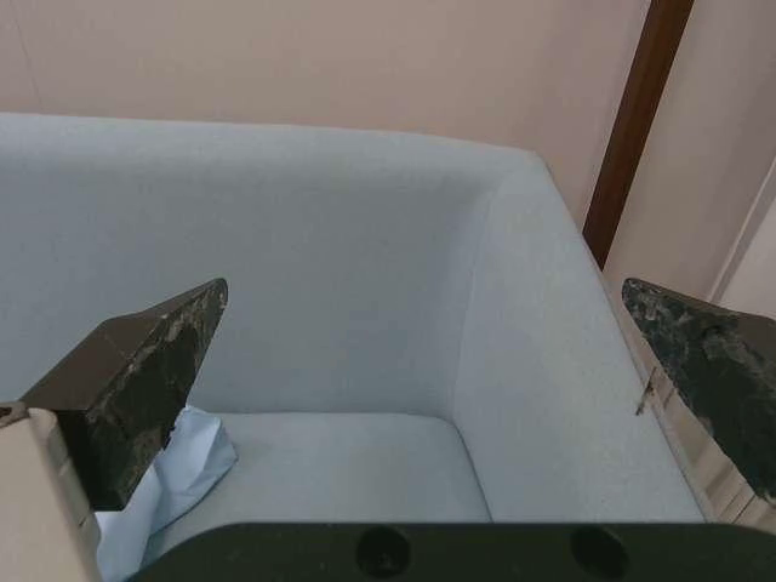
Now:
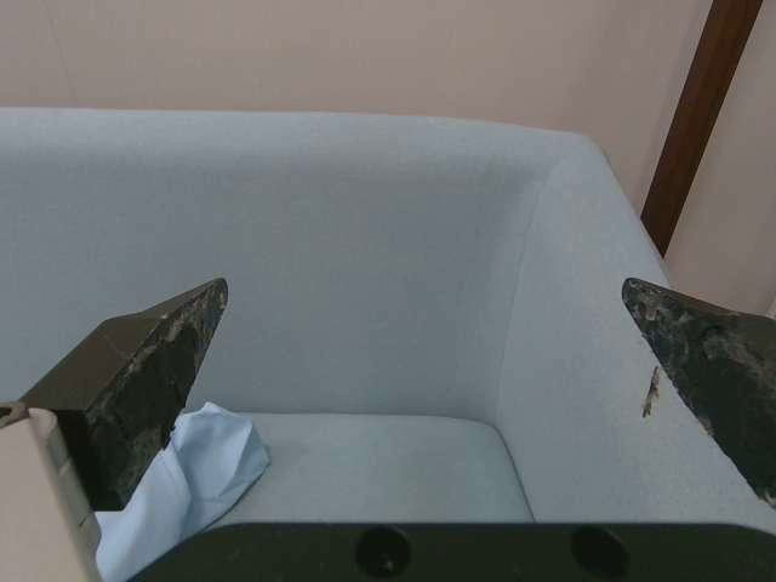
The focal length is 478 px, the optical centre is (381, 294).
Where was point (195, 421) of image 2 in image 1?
hidden
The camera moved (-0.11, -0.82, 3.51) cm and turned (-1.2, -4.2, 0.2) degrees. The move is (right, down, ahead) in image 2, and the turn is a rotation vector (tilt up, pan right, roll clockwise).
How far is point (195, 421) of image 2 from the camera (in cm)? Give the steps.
Same point in image 1: hidden, so can't triangulate
Estimated depth ≈ 50.6 cm
